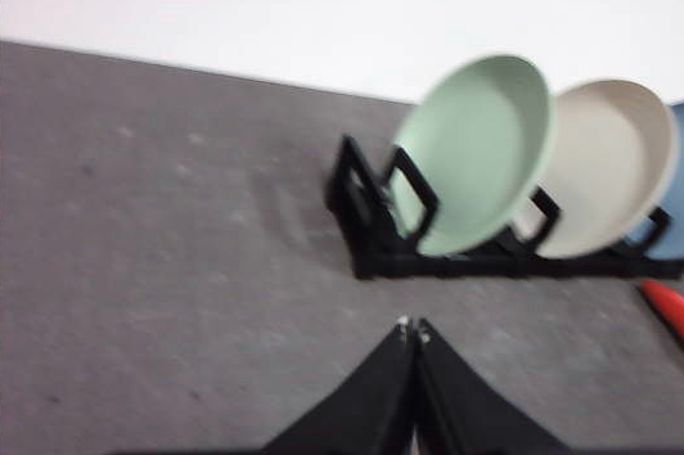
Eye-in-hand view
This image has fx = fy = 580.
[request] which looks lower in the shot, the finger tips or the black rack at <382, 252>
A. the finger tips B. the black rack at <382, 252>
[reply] A
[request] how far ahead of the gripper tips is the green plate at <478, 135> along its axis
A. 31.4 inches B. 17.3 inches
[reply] B
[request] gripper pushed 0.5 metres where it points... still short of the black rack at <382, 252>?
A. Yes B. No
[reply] B
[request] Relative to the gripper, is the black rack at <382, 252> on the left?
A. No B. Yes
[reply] B
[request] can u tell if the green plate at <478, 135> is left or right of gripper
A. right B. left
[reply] A
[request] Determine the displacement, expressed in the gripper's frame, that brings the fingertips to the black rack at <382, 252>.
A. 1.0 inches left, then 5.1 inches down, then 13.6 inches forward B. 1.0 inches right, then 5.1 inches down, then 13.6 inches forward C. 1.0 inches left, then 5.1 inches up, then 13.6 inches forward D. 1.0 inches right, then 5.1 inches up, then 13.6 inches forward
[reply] A
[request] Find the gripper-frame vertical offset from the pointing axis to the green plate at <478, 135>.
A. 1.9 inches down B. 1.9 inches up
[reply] A
